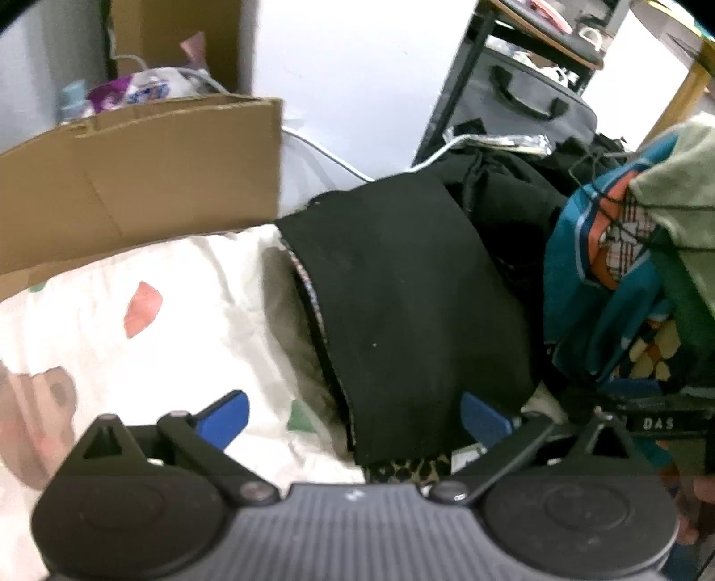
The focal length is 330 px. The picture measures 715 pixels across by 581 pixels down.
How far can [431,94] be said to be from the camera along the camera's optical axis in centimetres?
38.2

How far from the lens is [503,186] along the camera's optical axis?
422 mm

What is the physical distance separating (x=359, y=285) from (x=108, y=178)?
0.32 meters

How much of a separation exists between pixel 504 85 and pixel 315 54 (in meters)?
0.43

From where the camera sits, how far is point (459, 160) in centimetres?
44.4

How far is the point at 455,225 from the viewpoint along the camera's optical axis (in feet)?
1.21

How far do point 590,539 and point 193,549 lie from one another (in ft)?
0.22

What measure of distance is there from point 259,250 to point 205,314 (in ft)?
0.33

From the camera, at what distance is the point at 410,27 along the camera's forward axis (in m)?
0.29

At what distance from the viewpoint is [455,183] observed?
17.18 inches

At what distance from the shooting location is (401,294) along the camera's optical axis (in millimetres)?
312

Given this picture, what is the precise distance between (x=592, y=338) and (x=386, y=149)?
0.38 meters

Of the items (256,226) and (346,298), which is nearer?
(346,298)

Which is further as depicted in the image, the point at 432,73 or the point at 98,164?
the point at 432,73

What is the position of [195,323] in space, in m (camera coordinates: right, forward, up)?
(-0.183, 0.334, -0.020)

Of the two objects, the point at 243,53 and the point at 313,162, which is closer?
the point at 243,53

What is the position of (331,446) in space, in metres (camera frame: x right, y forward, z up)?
(-0.029, 0.305, -0.140)

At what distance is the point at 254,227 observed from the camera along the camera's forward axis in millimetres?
399

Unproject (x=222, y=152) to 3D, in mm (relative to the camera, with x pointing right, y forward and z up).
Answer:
(-148, 304, 165)

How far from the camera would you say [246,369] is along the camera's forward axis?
0.32m

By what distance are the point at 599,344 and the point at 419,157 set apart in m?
0.38
